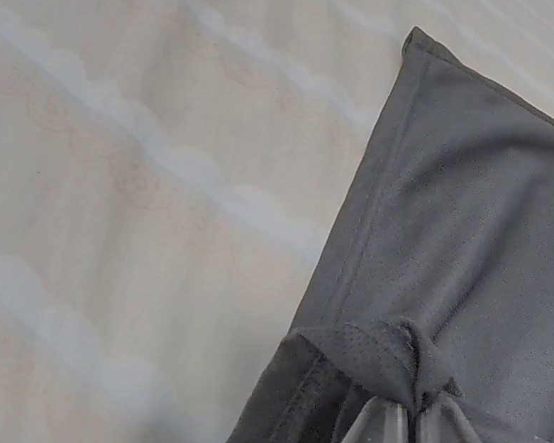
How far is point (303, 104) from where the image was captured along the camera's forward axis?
0.593 feet

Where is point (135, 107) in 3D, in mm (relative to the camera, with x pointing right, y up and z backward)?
(-63, 48, -161)

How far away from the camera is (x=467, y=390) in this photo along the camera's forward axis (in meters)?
0.122

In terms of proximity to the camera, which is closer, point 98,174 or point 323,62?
point 98,174

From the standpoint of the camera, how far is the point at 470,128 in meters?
0.183

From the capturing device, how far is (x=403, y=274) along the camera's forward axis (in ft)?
0.466

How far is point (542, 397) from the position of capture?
4.86 inches

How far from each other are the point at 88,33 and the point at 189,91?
64 millimetres

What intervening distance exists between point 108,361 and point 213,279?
0.148ft

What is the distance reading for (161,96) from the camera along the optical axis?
0.545ft

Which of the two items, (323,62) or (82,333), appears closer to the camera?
(82,333)

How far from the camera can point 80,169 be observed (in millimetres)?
145

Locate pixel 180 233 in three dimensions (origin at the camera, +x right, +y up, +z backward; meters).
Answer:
(-0.036, -0.005, -0.143)

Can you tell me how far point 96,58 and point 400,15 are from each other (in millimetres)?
196

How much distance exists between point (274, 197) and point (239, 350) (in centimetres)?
6.2

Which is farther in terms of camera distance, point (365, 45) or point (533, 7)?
point (533, 7)

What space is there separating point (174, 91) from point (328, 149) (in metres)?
0.076

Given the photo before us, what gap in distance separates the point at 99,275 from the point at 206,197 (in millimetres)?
49

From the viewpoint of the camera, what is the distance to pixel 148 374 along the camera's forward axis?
0.120 m

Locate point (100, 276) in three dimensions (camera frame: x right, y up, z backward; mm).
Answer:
(-62, -19, -130)

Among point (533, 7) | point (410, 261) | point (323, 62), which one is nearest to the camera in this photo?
point (410, 261)

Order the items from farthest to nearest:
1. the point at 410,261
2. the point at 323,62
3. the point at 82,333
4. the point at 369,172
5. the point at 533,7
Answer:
the point at 533,7 > the point at 323,62 > the point at 369,172 > the point at 410,261 > the point at 82,333

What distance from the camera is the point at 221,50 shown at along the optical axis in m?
0.186
